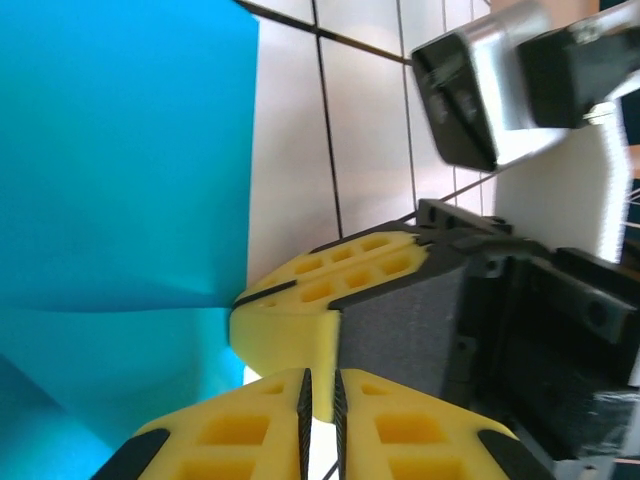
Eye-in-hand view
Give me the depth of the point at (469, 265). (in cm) 10.8 centimetres
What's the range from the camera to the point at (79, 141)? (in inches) 3.7 inches
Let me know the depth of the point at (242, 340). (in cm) 12.4 centimetres
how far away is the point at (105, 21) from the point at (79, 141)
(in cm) 3.2 centimetres
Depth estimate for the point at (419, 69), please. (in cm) 12.9 centimetres
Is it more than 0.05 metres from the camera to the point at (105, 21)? yes
